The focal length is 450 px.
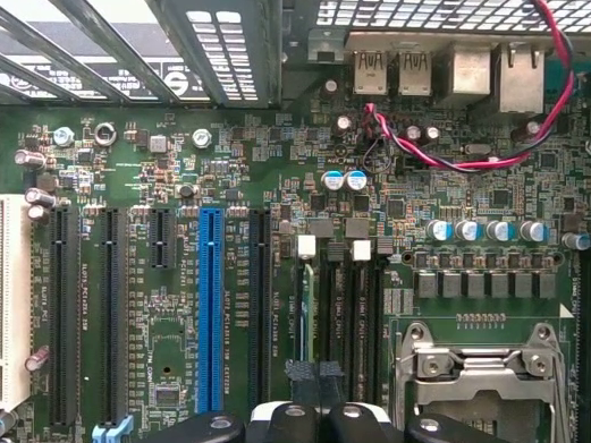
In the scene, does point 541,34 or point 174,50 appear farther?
point 541,34

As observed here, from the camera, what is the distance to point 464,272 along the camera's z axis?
196mm

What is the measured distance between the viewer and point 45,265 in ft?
0.627

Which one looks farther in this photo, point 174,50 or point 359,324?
point 359,324

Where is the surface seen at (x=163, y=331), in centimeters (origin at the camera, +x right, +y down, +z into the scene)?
(-5.7, 4.8, 19.4)

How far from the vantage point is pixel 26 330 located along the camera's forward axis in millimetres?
187

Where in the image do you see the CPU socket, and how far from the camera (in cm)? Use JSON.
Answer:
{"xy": [484, 368], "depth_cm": 19.4}

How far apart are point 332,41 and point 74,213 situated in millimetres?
125

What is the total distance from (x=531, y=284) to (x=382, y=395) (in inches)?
3.18

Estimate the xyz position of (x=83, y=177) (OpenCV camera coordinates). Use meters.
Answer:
(-0.091, -0.019, 0.190)

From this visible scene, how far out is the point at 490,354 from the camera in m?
0.195

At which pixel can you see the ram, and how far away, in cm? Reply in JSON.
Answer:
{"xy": [305, 312], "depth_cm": 18.9}

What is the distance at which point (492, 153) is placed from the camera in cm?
19.6

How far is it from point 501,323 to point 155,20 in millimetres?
182

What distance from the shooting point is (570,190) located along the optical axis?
198 mm

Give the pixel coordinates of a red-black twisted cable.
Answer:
[557, 111]

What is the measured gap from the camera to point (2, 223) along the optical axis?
0.583 ft

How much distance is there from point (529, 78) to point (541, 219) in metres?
0.066

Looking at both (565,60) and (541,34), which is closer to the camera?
(565,60)

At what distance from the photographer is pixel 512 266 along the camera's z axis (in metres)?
0.198
